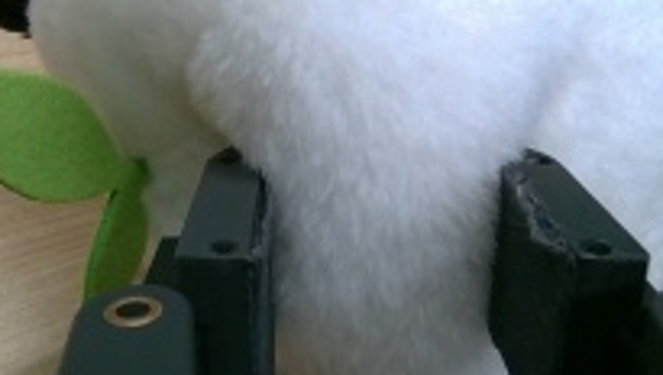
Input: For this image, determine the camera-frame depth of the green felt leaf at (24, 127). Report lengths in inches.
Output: ~4.6 inches
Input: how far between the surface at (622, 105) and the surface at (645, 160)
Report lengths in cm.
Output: ~0.9 centimetres
